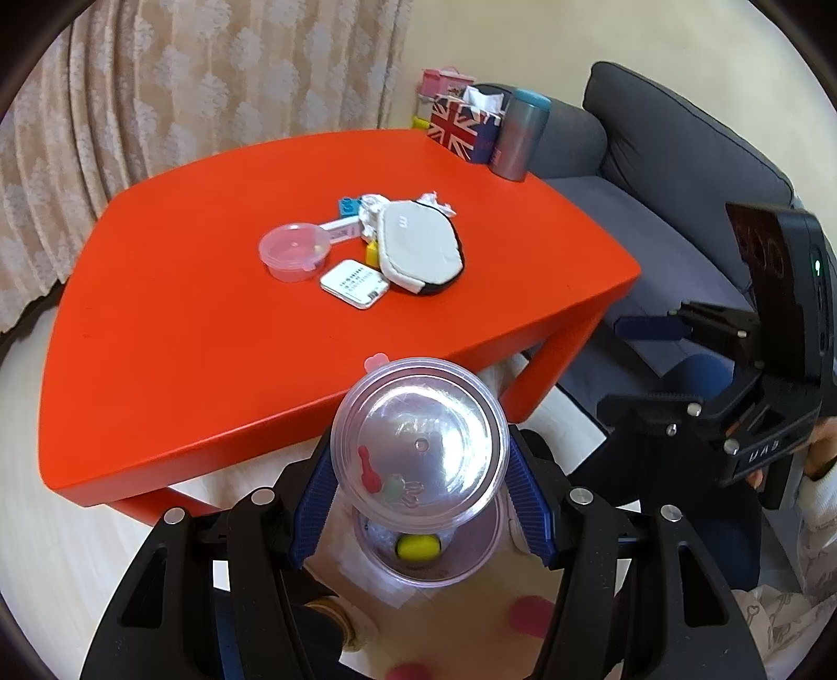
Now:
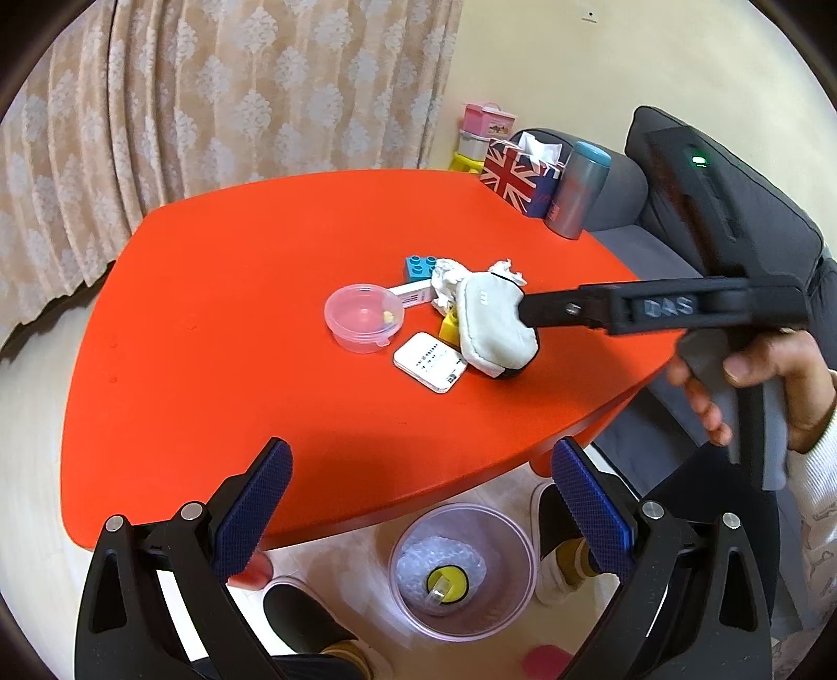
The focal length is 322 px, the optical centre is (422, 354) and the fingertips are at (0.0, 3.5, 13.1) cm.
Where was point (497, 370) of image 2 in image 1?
[418, 285]
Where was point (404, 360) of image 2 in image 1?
[329, 283]
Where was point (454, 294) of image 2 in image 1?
[376, 222]
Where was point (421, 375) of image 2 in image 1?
[345, 293]
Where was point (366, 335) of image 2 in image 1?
[294, 262]
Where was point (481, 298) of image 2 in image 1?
[400, 222]
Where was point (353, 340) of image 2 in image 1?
[283, 268]
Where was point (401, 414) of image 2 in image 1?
[325, 328]
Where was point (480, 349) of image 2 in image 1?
[397, 265]
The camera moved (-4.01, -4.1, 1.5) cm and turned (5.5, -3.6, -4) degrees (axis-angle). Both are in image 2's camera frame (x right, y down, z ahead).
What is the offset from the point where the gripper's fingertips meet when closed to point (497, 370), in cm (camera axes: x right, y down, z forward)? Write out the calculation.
Same point in image 1: (418, 285)
Lens distortion: small
With the camera's turn undone = (418, 285) rotated by (-5.5, 3.6, 4) degrees = (442, 317)
Disparity in x = 442 - 497 = -55 px
Pixels from centre = 442 - 422 = 20 px
Depth = (focal length × move right - pixels from centre × move ahead) / disparity = (322 × (-4.01) - 20 × 1.5) / (-55) = (-1291.22 - 30) / (-55) = -1321.22 / (-55) = 24.0 cm
Right of the camera = (x - centre x) × depth / focal length = (497 - 422) × 24.0 / 322 = 5.6 cm
Down from the camera = (y - centre y) × depth / focal length = (370 - 354) × 24.0 / 322 = 1.2 cm
Offset = (right, down, depth) - fingertips = (5.6, 1.2, 24.0) - (0.0, 3.5, 13.1) = (5.6, -2.3, 10.9) cm
Would closing now pinch that exact spot? no
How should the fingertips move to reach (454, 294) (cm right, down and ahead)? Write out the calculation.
Same point in image 1: (376, 222)
Lens distortion: small
With the camera's turn undone = (376, 222) rotated by (-5.5, 3.6, 4) degrees = (406, 255)
Disparity in x = 406 - 454 = -48 px
Pixels from centre = 406 - 422 = -16 px
Depth = (focal length × move right - pixels from centre × move ahead) / disparity = (322 × (-4.01) - (-16) × 1.5) / (-48) = (-1291.22 - (-24)) / (-48) = -1267.22 / (-48) = 26.4 cm
Right of the camera = (x - centre x) × depth / focal length = (454 - 422) × 26.4 / 322 = 2.6 cm
Down from the camera = (y - centre y) × depth / focal length = (294 - 354) × 26.4 / 322 = -4.9 cm
Offset = (right, down, depth) - fingertips = (2.6, -4.9, 26.4) - (0.0, 3.5, 13.1) = (2.6, -8.4, 13.3) cm
Would closing now pinch that exact spot? no
